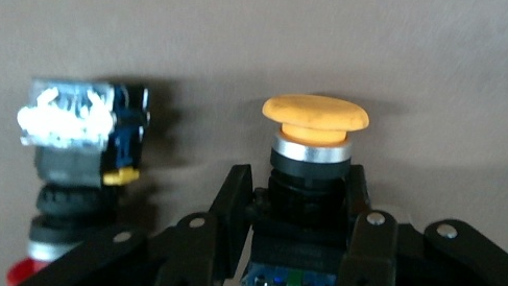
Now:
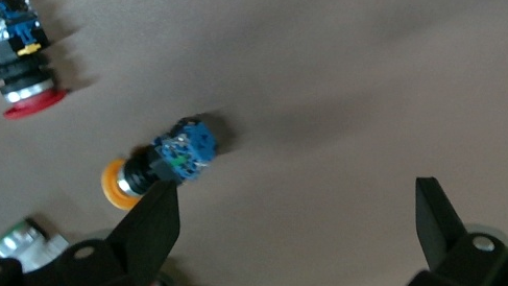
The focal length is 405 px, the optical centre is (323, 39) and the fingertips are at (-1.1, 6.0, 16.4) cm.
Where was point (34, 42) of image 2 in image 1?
[130, 164]
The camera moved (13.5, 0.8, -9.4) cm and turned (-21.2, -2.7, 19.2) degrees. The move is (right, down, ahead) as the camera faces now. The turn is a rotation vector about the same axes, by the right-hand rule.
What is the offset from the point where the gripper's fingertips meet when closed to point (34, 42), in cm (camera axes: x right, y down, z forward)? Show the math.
Match in image 1: (130, 164)
Lens distortion: small
Without the rotation = (130, 164) rotated by (21.2, 2.7, -19.2) degrees = (188, 60)
Disparity in x = 188 − 34 = 154 px
Pixels from centre = 188 − 323 = -135 px
Depth = (focal length × move right − pixels from centre × move ahead) / disparity = (405 × 13.5 − (-135) × (-9.4)) / 154 = (5467.5 − 1269) / 154 = 4198.5 / 154 = 27.3 cm
Right of the camera ≈ -19.7 cm
Down from the camera ≈ 0.2 cm
From the fingertips = (right, down, depth) − fingertips = (-19.7, 0.2, 27.3) − (-1.1, 6.0, 16.4) = (-18.6, -5.8, 10.9) cm
Would the fingertips close on that exact spot? no
